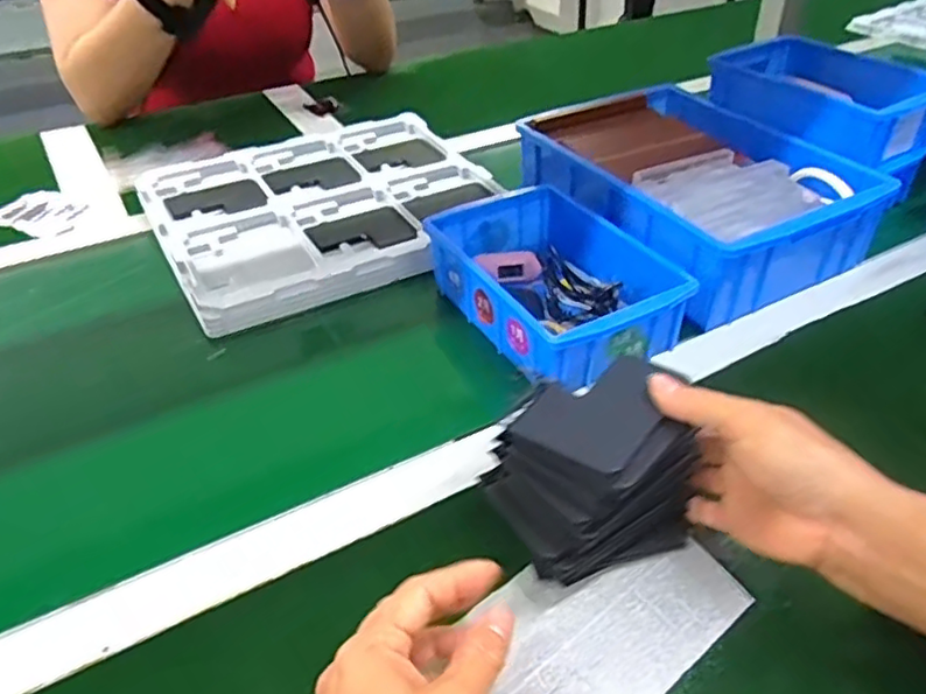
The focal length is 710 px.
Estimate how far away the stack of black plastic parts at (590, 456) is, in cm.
39.3
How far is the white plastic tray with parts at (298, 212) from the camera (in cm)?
69.8
